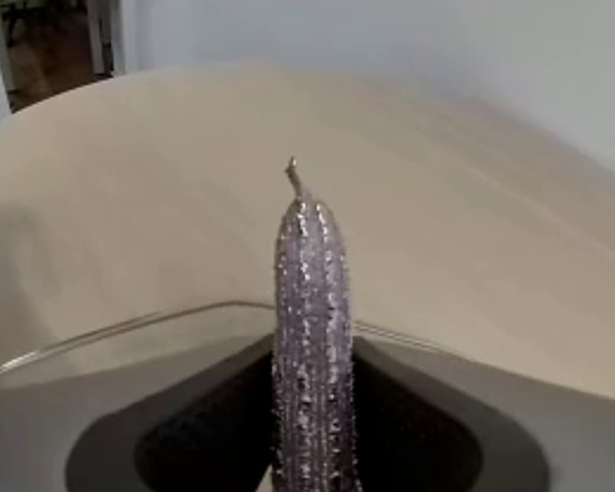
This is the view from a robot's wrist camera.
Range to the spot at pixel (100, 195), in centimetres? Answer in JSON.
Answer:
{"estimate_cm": 28.7}
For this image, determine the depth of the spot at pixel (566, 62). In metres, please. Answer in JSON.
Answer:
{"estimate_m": 0.456}
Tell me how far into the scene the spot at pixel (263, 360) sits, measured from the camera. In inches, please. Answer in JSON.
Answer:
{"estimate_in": 3.7}
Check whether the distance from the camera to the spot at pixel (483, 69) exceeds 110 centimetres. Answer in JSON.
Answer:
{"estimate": false}
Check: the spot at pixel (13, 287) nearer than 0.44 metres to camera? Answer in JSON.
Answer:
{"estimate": true}
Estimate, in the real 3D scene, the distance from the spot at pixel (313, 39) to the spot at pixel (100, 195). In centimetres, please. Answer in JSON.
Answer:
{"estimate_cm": 75.9}
